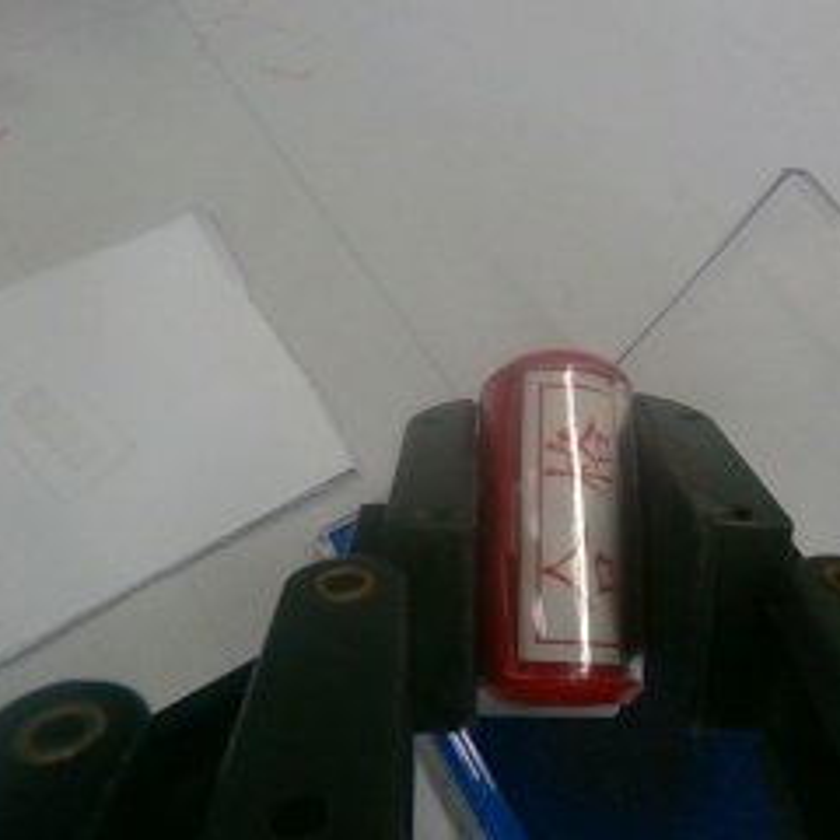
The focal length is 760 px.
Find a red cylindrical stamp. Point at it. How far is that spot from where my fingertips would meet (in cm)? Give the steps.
Where the fingertips would meet: pixel (545, 463), depth ≈ 11.2 cm
Red cylindrical stamp: pixel (561, 659), depth ≈ 8.4 cm
Ahead = object depth − fingertip depth = 8.4 − 11.2 = -2.8 cm
Right of the fingertips ≈ 0.0 cm
Down from the fingertips ≈ 2.0 cm
Distance = √(ahead² + right² + down²) = √((-2.8)² + 0.0² + 2.0²) = 3.4 cm
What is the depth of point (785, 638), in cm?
6.9
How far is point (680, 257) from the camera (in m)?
0.263
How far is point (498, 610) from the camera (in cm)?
8.7
